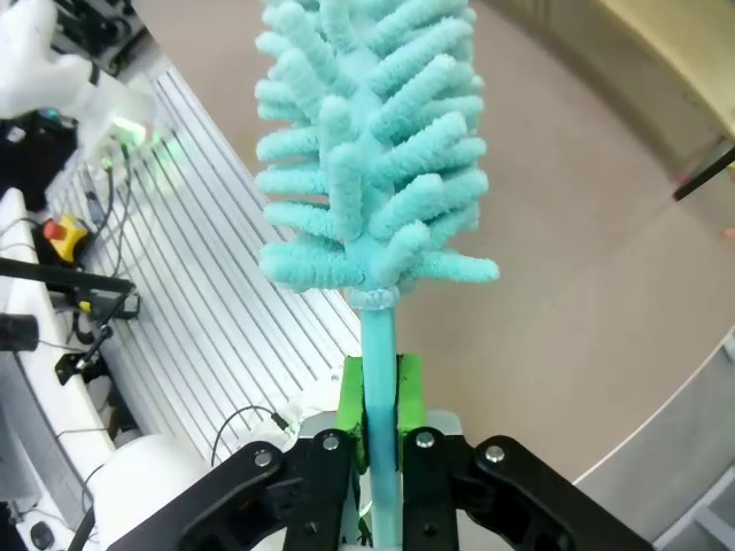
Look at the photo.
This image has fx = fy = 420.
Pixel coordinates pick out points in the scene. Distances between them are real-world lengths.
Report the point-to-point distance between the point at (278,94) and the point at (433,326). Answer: Around 36.8 cm.
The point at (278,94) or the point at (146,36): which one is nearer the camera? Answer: The point at (278,94), it seems.
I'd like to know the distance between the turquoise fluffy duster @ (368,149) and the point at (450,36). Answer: They're about 3.7 cm apart.
